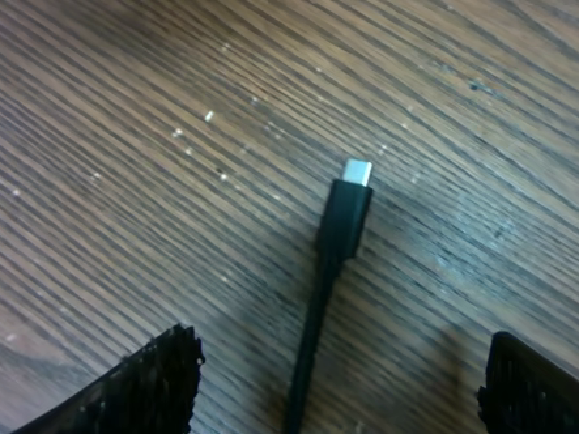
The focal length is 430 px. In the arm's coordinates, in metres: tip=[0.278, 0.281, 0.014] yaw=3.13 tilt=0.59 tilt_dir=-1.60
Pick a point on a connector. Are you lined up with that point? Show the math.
Connector: at (354, 171)
Going straight down, the gripper lands at: (347, 336)
Gap right in the picture: about 0.002 m
Gap up in the picture: about 0.045 m
Picture right, in the arm's axes = (cos(yaw), sin(yaw)) = (cos(3.13), sin(3.13)) = (-1.000, 0.012)
Picture up, in the arm's axes = (-sin(yaw), cos(yaw)) = (-0.012, -1.000)
Move = gap right * picture right + gap up * picture up = 0.002 * (-1.000, 0.012) + 0.045 * (-0.012, -1.000) = (-0.003, -0.045) m
Goal = tip + move = (0.278, 0.281) + (-0.003, -0.045) = (0.275, 0.236) m
Distance to move = sqrt((-0.003)^2 + (-0.045)^2) = 0.045 m
Lined up (within 0.02 m)? 0.045 >= 0.02, so no
